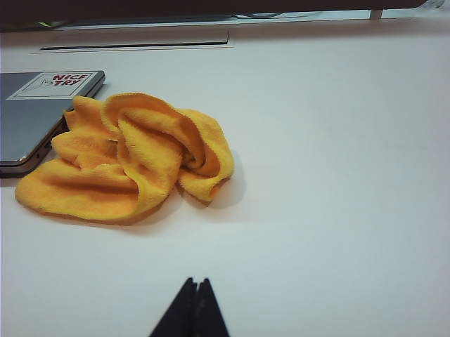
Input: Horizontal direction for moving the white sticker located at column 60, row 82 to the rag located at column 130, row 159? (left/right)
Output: right
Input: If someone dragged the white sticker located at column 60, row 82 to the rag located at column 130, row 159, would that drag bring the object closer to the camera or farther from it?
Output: closer
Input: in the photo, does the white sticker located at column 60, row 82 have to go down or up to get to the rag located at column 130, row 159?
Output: down
